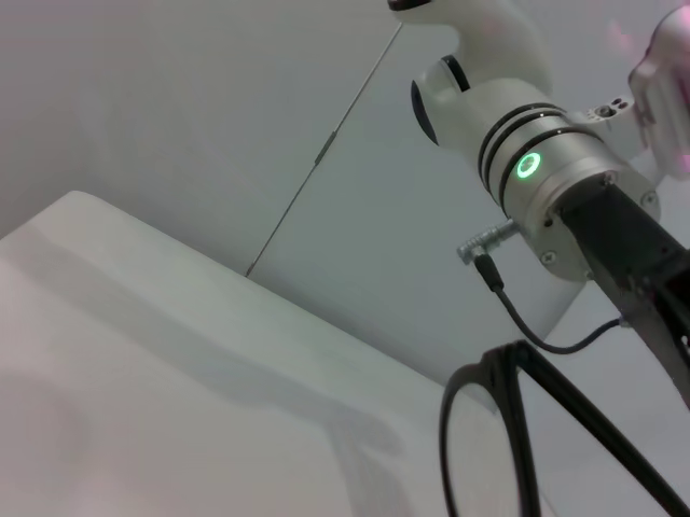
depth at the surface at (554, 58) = 72 centimetres
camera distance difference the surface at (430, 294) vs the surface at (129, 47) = 11 centimetres
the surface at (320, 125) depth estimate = 72 centimetres
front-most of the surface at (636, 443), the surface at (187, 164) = the surface at (636, 443)
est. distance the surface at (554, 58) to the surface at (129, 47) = 45 centimetres
